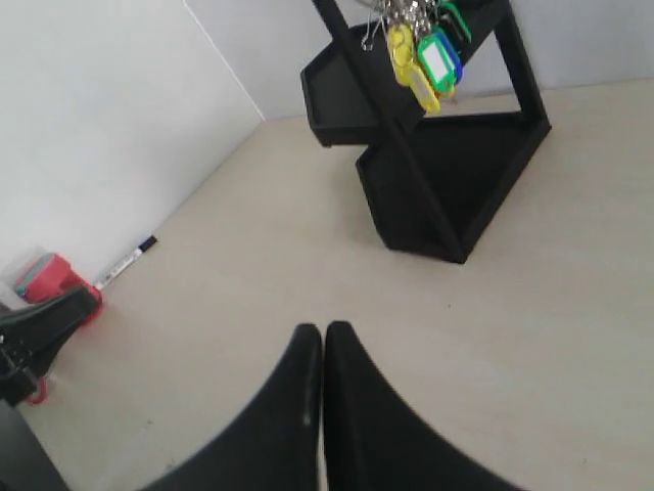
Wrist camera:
Find the distance between pixel x=280, y=147 and the camera.
=> 101.5 cm
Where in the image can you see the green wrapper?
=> no green wrapper in this image
depth from camera for pixel x=486, y=130
=> 65.4 cm
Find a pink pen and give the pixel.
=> no pink pen visible
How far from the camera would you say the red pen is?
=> not in frame
Give a pixel on a marker pen, and its distance along the optical axis in cm.
=> x=126, y=262, 96.5 cm
